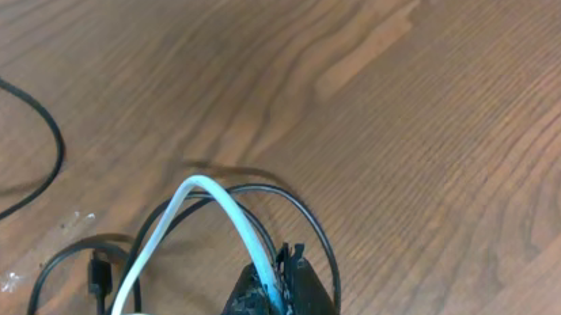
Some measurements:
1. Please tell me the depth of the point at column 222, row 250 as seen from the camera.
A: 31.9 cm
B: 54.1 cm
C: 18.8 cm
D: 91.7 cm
A
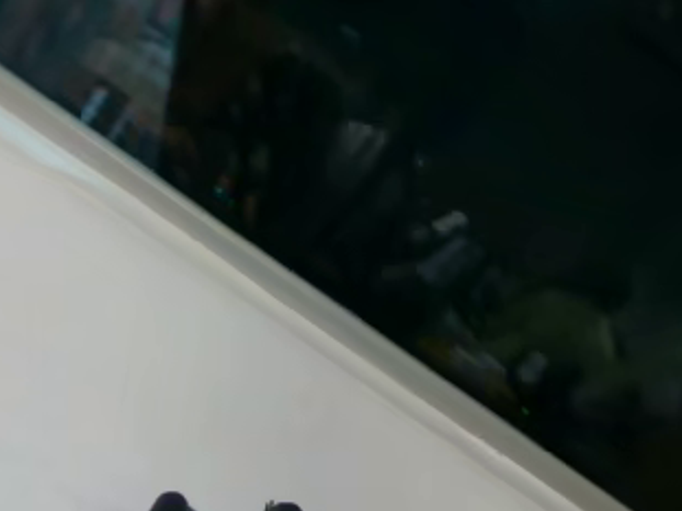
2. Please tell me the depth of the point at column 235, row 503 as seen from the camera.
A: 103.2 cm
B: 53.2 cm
B
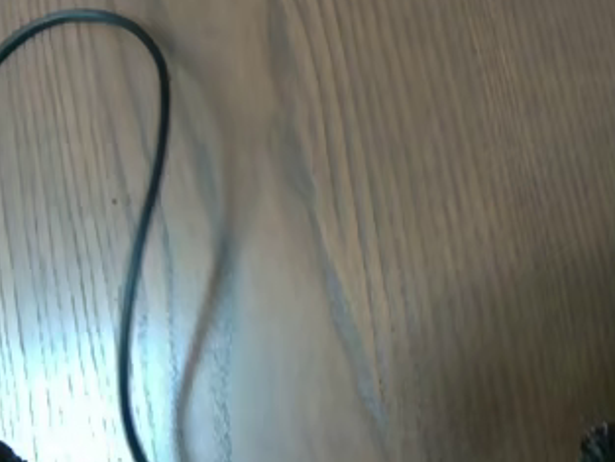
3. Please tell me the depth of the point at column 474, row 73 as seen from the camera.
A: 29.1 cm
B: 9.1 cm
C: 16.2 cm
A
